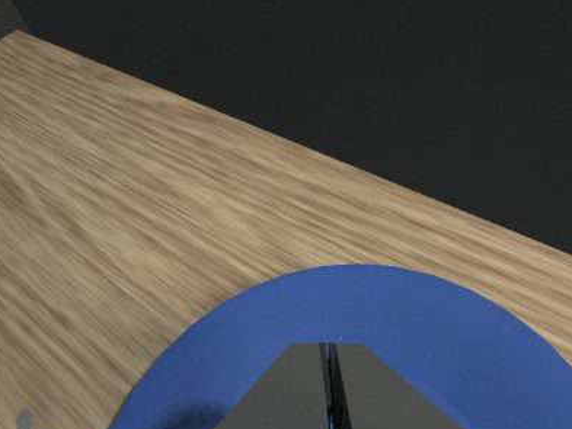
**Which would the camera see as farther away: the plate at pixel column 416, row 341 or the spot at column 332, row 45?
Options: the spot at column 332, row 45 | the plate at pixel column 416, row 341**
the spot at column 332, row 45

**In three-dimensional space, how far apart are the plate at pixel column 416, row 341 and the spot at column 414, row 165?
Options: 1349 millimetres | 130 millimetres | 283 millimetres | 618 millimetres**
1349 millimetres

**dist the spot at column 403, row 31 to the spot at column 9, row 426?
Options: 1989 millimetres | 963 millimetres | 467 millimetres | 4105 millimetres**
1989 millimetres

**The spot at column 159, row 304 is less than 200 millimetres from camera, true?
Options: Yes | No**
No

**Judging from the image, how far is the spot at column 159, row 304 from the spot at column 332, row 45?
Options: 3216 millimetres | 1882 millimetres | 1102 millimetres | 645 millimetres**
1882 millimetres

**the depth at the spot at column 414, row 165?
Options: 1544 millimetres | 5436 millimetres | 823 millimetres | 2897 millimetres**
1544 millimetres

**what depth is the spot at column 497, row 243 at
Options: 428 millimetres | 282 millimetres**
282 millimetres

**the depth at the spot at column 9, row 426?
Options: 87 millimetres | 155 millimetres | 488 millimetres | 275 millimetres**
275 millimetres

